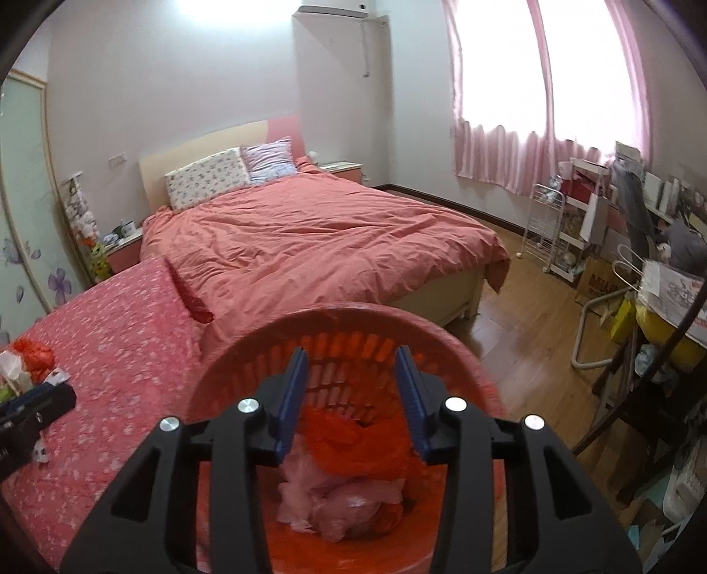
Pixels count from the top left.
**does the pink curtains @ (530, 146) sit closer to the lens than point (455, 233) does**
nope

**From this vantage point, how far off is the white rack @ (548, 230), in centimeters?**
approximately 165.5cm

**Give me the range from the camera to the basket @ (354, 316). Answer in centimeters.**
approximately 28.8cm

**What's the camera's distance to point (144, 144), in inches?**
approximately 60.3in

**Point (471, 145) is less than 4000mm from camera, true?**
yep

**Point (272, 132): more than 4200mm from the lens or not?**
nope

